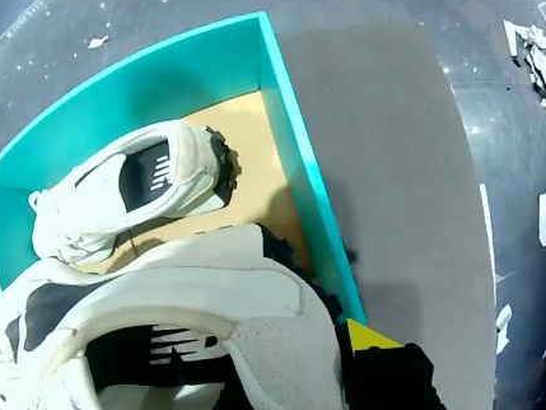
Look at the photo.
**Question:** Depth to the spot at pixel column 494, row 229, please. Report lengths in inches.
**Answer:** 44.1 inches, roughly.

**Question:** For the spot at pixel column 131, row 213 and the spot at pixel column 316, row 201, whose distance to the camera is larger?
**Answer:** The spot at pixel column 131, row 213, it's more distant.

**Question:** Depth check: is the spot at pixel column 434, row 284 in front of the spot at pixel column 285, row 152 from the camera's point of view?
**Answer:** no

